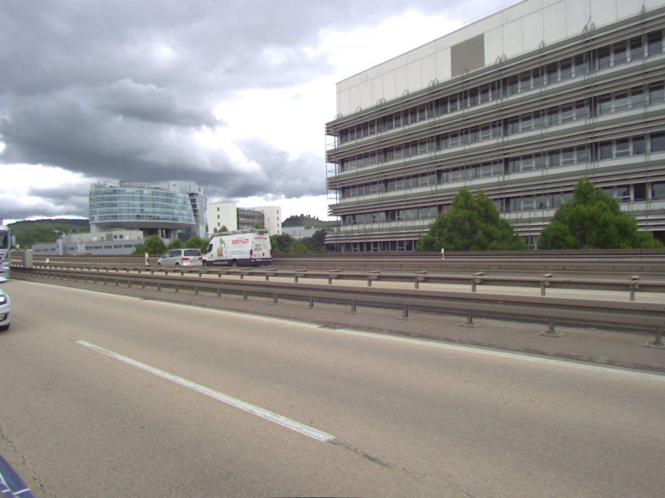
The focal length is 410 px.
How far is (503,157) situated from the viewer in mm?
47562

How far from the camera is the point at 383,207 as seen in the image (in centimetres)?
5811

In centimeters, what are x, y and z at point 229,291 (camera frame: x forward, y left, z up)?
(1350, 339, -135)

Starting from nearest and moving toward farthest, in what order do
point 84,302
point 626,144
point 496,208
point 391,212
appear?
1. point 84,302
2. point 496,208
3. point 626,144
4. point 391,212

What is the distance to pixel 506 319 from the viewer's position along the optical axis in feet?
25.0

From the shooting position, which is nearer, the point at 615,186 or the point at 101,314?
the point at 101,314

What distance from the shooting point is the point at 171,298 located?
43.1 feet

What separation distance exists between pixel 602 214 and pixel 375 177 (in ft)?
118

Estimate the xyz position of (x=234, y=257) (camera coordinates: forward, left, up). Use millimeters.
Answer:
(30205, 7182, -604)

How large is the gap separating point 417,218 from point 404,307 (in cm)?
4788

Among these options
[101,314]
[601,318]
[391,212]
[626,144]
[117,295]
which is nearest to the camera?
[601,318]

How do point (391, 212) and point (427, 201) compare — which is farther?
point (391, 212)

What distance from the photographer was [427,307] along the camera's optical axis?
29.0 ft

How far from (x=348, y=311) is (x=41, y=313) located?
8134mm

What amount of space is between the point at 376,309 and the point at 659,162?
39.6m

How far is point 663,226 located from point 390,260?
27135 millimetres

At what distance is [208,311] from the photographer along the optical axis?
10.5 meters

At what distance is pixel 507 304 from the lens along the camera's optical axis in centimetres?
679

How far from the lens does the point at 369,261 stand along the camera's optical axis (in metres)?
26.3

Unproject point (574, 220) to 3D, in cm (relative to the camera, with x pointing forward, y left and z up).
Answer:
(2633, -1499, 174)

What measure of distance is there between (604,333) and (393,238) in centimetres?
5045

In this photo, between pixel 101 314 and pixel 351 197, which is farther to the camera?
pixel 351 197

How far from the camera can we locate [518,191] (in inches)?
1777
